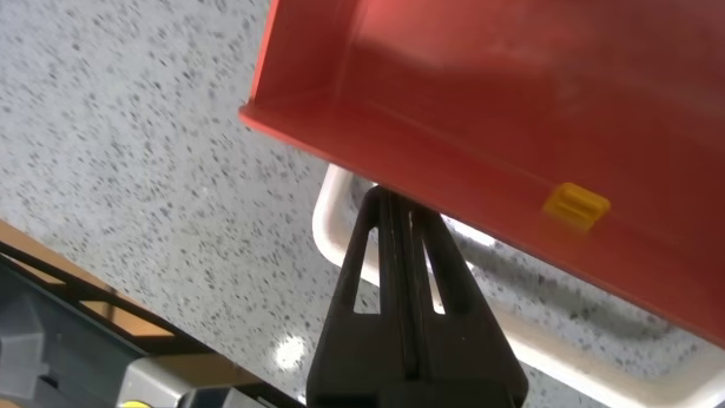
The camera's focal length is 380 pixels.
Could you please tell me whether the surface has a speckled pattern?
Yes, it is speckled.

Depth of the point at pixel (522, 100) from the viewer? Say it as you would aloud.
fourteen centimetres

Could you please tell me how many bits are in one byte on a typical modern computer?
Eight bits

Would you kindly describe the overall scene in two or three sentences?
A black gripper reaches over a speckled grey surface towards the edge of a red, open container. A small yellow piece is inside the container, and a white rounded rim lies partly beneath it. Some dark and silver equipment is visible in the lower left corner.

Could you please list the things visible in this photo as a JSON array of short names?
["red bin", "small yellow object", "black gripper", "white rounded frame or tray", "speckled grey surface", "grey and black equipment"]

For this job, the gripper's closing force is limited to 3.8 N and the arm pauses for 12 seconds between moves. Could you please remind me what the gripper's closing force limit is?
3.8 N

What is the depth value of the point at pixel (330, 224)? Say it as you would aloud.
sixteen centimetres

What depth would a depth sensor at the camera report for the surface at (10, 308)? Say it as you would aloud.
thirty-three centimetres

